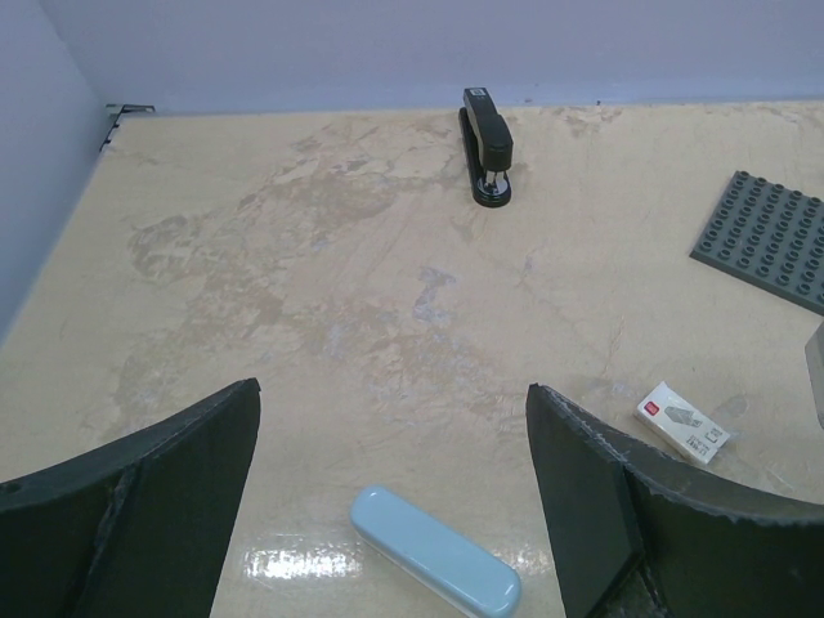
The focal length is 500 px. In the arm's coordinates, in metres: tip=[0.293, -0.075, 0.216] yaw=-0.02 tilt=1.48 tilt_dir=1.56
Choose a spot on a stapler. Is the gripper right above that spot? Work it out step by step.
Stapler: at (487, 140)
Spot straight below the gripper: (415, 529)
Gap right in the picture ≈ 0.065 m
Gap up in the picture ≈ 0.315 m
Picture right, in the arm's axes = (cos(yaw), sin(yaw)) = (cos(-0.02), sin(-0.02)) = (1.000, -0.020)
Picture up, in the arm's axes = (-sin(yaw), cos(yaw)) = (0.020, 1.000)
Move = gap right · picture right + gap up · picture up = 0.065 · (1.000, -0.020) + 0.315 · (0.020, 1.000) = (0.071, 0.314) m
Goal = tip + move = (0.293, -0.075) + (0.071, 0.314) = (0.364, 0.239) m
Distance to move = √(0.071² + 0.314²) = 0.322 m
Lined up (within 0.02 m)? 0.322 ≥ 0.02, so no
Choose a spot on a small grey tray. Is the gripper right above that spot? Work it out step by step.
Small grey tray: at (762, 237)
Spot straight below the gripper: (415, 529)
Gap right in the picture ≈ 0.305 m
Gap up in the picture ≈ 0.244 m
Picture right, in the arm's axes = (cos(yaw), sin(yaw)) = (cos(-0.02), sin(-0.02)) = (1.000, -0.020)
Picture up, in the arm's axes = (-sin(yaw), cos(yaw)) = (0.020, 1.000)
Move = gap right · picture right + gap up · picture up = 0.305 · (1.000, -0.020) + 0.244 · (0.020, 1.000) = (0.310, 0.238) m
Goal = tip + move = (0.293, -0.075) + (0.310, 0.238) = (0.603, 0.163) m
Distance to move = √(0.310² + 0.238²) = 0.391 m
Lined up (within 0.02 m)? 0.391 ≥ 0.02, so no
